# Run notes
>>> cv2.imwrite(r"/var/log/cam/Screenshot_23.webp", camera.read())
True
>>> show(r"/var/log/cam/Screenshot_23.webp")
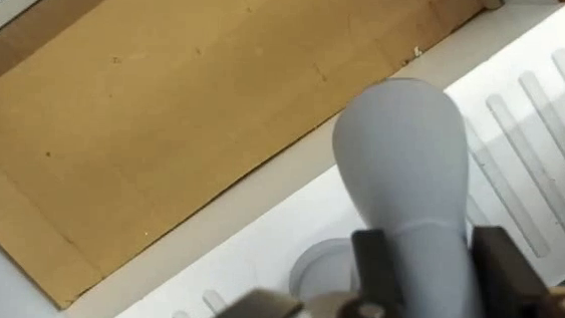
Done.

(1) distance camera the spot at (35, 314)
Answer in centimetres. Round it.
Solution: 42
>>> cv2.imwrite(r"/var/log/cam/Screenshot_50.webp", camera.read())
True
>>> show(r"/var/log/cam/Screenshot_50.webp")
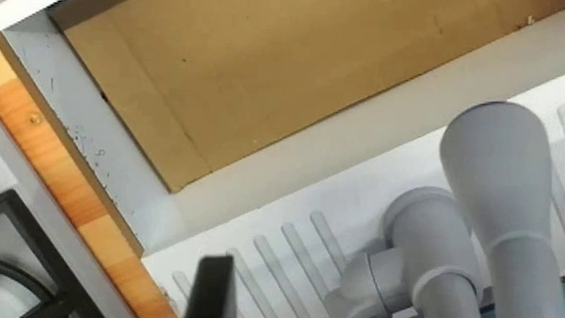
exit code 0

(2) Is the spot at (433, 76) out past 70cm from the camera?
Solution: no
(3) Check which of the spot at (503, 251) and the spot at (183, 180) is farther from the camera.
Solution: spot at (183, 180)
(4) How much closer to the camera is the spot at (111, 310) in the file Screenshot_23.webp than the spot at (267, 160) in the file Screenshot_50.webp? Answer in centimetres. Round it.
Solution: 11
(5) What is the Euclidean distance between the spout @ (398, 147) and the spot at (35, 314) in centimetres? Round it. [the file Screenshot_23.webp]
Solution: 30
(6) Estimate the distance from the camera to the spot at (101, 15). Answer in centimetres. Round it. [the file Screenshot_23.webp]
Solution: 41
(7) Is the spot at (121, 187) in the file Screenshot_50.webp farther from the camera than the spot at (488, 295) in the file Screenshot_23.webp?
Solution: yes
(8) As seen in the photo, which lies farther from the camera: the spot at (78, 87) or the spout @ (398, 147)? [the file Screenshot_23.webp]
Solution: spot at (78, 87)
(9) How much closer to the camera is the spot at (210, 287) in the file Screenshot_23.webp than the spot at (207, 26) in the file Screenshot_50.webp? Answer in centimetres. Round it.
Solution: 12
